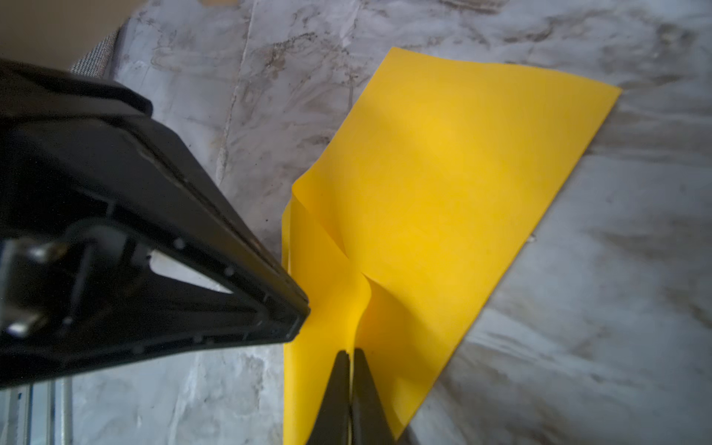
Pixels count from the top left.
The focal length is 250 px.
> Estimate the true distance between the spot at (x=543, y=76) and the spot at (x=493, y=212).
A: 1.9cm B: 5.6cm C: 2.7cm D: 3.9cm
B: 5.6cm
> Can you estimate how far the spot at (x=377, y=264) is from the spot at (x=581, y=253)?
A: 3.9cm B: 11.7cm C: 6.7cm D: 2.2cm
C: 6.7cm
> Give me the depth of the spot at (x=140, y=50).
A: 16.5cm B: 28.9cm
B: 28.9cm
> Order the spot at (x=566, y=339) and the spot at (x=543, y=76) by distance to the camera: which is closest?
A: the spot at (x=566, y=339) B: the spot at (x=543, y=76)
A: the spot at (x=566, y=339)
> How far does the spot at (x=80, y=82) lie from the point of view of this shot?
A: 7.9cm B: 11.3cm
A: 7.9cm
